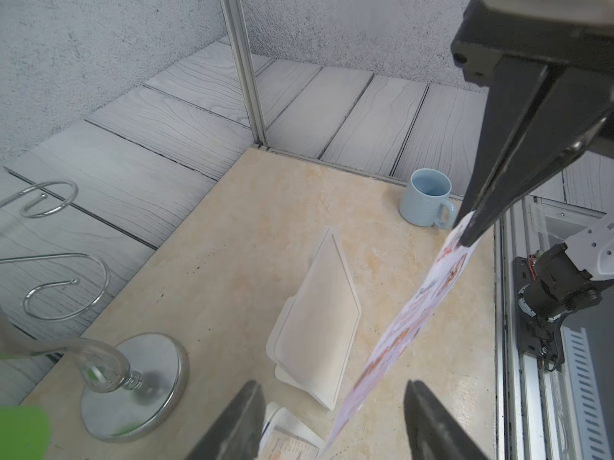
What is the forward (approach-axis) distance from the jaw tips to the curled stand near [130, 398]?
Approximately 18.0 centimetres.
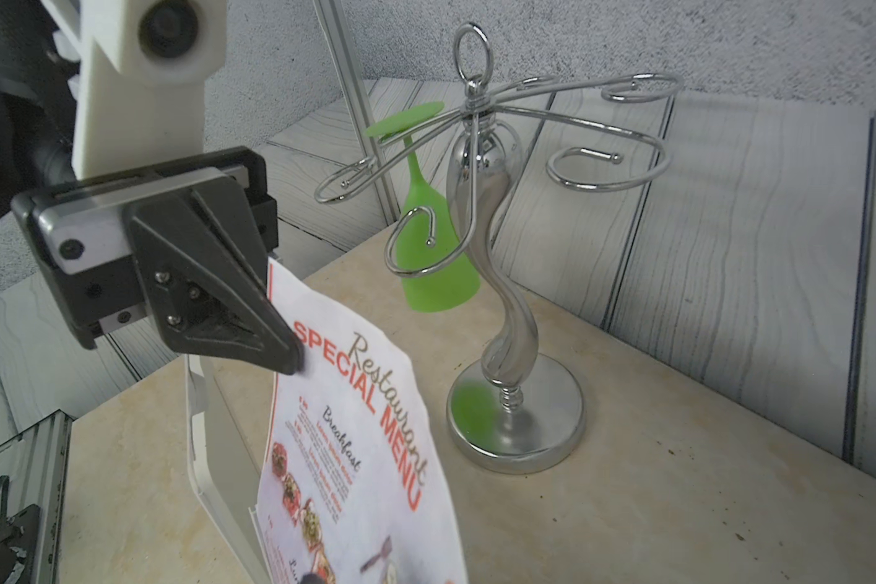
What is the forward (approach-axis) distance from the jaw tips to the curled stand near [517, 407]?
Approximately 30.5 centimetres.
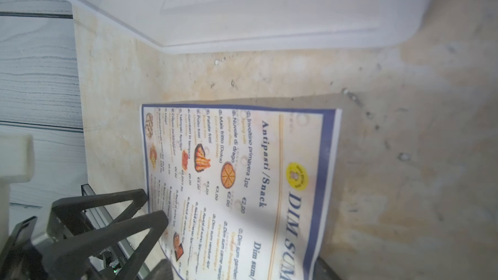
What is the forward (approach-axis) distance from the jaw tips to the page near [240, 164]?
Approximately 4.1 centimetres.
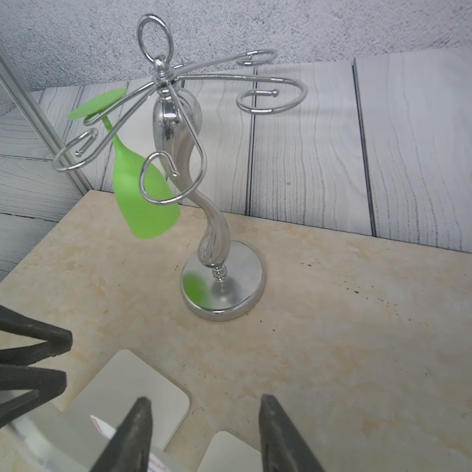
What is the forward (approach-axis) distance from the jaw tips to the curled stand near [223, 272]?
Approximately 30.7 centimetres.
